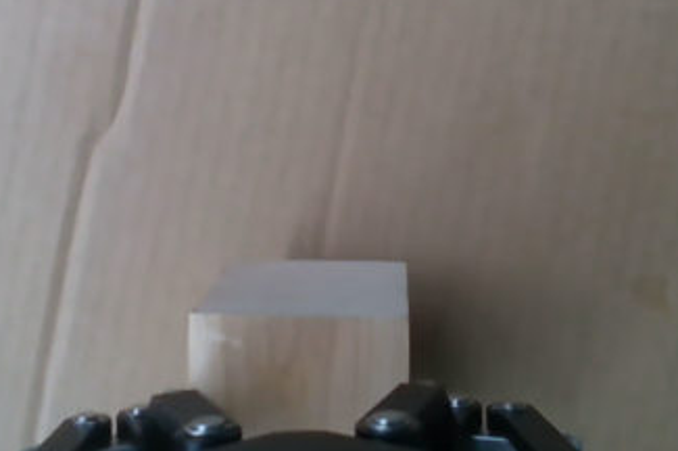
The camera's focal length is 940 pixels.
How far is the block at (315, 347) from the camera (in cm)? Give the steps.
Physical span ≈ 4.4 cm
Edges: (188, 347), (407, 347)
Span in the image = 407 - 188 = 219 px
Depth = focal length · physical span / span in the image = 940 · 4.4 / 219 = 18.9 cm
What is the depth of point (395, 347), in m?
0.188
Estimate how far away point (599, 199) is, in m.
0.319
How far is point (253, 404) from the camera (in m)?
0.190
